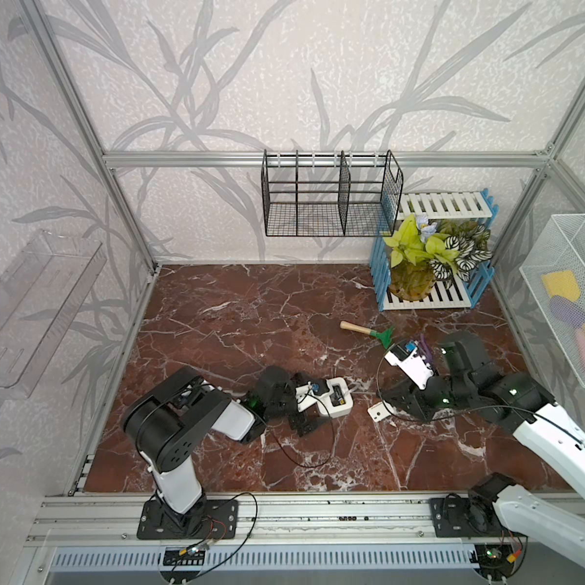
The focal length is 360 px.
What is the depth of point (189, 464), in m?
0.576
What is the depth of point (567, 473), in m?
0.467
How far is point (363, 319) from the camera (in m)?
1.088
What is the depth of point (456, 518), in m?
0.744
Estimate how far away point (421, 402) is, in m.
0.637
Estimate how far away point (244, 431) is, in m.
0.676
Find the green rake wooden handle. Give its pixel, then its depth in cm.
(385, 335), 104.2 cm
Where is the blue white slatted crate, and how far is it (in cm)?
(463, 292), 112.9 cm
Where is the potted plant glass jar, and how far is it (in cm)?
(425, 254), 92.1 cm
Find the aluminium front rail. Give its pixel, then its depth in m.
(263, 517), 0.766 m
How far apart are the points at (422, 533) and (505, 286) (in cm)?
83.1
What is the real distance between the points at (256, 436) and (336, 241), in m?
0.711
